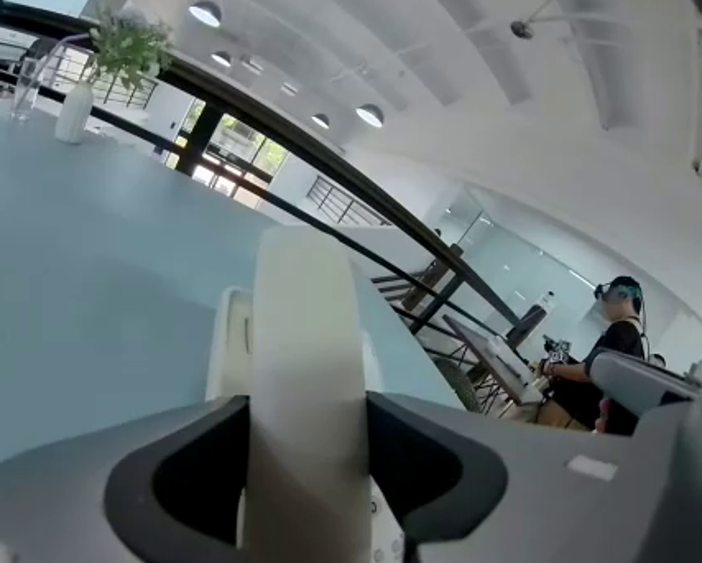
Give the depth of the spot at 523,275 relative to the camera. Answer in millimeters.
It's about 4192 millimeters away.

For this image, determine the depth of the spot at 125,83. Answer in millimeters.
293 millimeters or so.

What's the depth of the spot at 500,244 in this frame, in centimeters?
465.5 centimeters.

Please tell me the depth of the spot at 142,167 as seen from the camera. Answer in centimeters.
Close to 39.4 centimeters.

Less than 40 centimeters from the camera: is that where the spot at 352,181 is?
no

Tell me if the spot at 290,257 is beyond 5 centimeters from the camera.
yes

